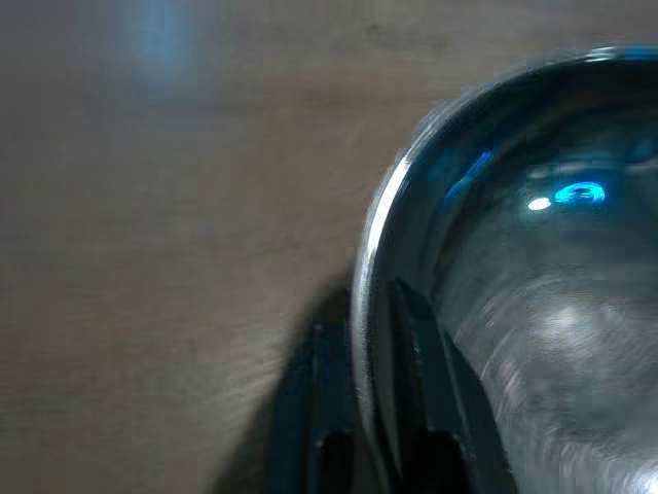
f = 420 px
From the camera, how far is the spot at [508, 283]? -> 14.1 cm.
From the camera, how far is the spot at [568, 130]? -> 14.5 cm.
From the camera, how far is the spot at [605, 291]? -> 14.2 cm.
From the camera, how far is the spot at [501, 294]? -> 13.9 cm.
